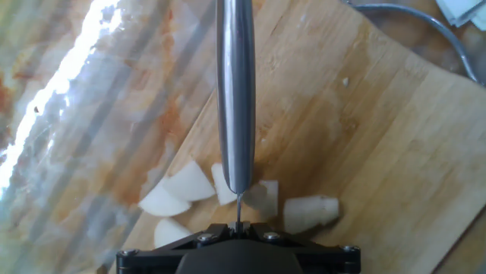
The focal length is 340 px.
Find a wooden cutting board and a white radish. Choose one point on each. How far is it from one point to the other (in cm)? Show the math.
Wooden cutting board: at (373, 141), depth ≈ 28.0 cm
White radish: at (187, 185), depth ≈ 28.6 cm
Offset across the image ≈ 15.7 cm
Depth offset = 28.6 - 28.0 = 0.6 cm
Total distance = √(offset across the image² + depth offset²) = √(15.7² + 0.6²) = 15.7 cm
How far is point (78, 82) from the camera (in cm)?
31.9
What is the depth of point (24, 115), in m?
0.331
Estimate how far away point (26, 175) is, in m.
0.341
